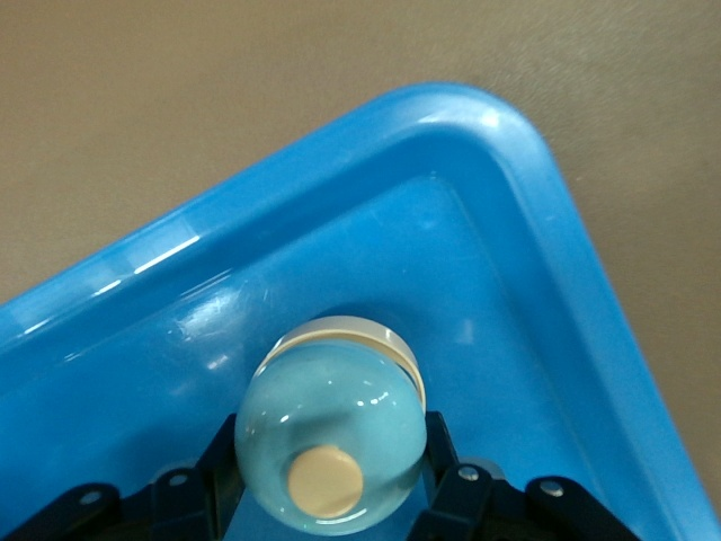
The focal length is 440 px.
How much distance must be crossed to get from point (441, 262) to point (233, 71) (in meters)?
0.099

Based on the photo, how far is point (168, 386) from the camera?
166 mm

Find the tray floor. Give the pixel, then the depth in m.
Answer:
[483, 294], 0.155 m

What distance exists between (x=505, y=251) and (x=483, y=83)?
58mm

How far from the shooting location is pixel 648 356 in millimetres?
158

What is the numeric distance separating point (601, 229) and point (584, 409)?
6.2 centimetres

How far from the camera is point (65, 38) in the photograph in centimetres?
15.4

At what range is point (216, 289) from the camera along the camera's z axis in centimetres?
15.8

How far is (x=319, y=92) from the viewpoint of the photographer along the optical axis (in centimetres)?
15.1

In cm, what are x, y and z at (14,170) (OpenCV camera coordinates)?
(-13.0, -3.8, 16.1)

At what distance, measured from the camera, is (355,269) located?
156 millimetres

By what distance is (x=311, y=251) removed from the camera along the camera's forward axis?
0.156 meters

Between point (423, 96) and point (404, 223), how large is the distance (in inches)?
1.83

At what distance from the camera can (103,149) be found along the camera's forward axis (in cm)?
15.8

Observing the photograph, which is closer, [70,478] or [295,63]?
[295,63]

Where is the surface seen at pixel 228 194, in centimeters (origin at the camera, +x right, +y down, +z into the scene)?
(-3.8, -2.2, 12.3)

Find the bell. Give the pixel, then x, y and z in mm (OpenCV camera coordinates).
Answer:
(330, 441), at (-9, 44, 114)

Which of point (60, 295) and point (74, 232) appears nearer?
point (60, 295)
